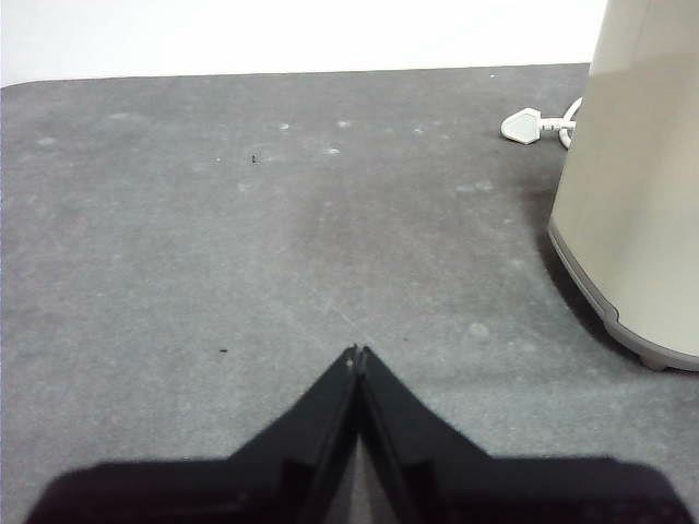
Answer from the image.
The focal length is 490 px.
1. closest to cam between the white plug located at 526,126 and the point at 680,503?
the point at 680,503
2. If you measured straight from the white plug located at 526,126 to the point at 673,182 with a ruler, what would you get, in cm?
30.5 cm
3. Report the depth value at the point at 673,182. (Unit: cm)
20.9 cm
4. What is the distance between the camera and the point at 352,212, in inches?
15.3 in
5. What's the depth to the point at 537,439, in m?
0.228 m
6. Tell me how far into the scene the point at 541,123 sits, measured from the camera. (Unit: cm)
48.9 cm
